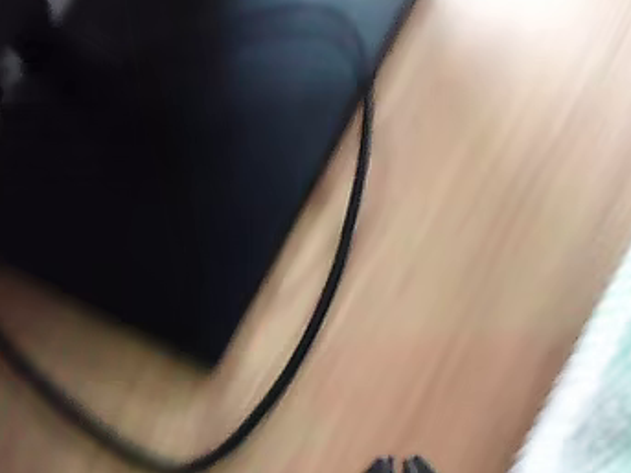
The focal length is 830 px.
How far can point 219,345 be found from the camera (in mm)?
298

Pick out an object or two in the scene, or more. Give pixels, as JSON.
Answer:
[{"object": "looping black cable", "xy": [304, 350]}]

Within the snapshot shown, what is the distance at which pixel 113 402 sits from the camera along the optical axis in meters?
0.31

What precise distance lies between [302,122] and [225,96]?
40mm

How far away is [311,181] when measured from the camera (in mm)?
310

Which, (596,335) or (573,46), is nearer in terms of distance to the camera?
(596,335)

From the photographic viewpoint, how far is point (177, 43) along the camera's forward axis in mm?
365

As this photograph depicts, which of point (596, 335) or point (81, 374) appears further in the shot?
point (81, 374)

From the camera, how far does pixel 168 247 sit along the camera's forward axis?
0.32 meters

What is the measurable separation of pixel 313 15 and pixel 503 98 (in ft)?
0.29

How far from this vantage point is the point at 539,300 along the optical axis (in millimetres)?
257

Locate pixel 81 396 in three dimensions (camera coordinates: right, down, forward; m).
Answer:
(-0.089, 0.061, 0.321)

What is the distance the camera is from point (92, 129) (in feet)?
1.20

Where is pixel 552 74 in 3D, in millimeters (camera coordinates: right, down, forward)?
(82, -56, 290)

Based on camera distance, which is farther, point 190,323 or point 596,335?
point 190,323

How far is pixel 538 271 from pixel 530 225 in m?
0.02

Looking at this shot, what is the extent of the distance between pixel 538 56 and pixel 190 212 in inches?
5.54

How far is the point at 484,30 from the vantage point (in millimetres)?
310
